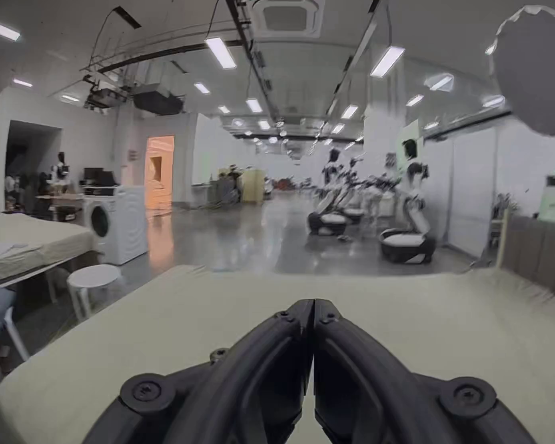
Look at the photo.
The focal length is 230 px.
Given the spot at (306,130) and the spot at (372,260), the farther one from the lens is the spot at (306,130).
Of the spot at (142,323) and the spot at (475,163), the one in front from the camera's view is the spot at (142,323).
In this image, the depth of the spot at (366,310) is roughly 2.8 feet.
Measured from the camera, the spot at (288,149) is 26.0 feet away.
